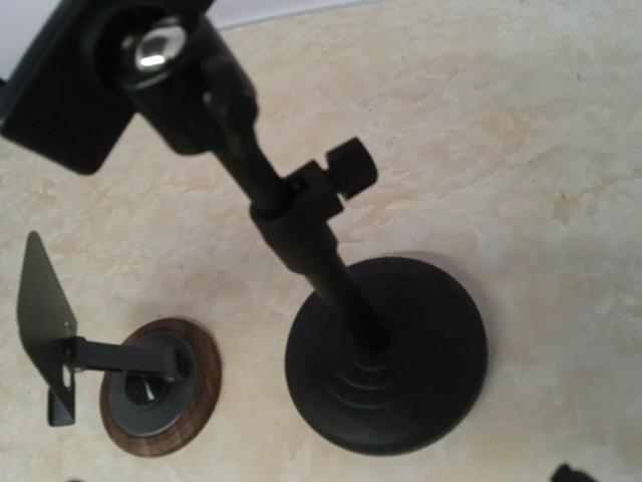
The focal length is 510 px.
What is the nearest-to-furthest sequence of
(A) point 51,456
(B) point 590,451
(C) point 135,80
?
(C) point 135,80, (B) point 590,451, (A) point 51,456

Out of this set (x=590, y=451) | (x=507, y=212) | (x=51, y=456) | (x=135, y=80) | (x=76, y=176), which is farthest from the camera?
(x=76, y=176)

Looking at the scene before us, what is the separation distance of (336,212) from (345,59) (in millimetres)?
299

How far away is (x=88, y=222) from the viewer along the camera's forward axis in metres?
0.438

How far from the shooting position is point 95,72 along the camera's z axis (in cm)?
12.1

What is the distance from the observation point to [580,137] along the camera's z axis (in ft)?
1.004

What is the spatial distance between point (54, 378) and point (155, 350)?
0.070m

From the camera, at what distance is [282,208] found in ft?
0.521

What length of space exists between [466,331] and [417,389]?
39mm

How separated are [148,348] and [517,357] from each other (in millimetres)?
210

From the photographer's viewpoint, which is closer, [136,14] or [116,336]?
[136,14]

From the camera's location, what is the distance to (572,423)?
0.226 meters

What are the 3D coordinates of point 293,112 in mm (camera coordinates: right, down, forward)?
(-19, -106, 413)

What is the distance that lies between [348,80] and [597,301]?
26.0cm

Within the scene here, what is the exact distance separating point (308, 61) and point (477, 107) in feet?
0.551

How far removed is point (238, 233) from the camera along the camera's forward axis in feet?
1.200

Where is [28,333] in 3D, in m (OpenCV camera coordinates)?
(-0.128, 0.041, 0.209)

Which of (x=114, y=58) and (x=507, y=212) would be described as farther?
(x=507, y=212)

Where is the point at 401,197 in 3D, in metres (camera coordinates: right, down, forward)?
(0.056, -0.029, 0.332)

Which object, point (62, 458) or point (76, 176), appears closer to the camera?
point (62, 458)

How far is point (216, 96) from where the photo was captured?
10.5cm

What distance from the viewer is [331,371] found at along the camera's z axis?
26.6 cm

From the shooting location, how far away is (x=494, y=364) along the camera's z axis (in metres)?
0.256
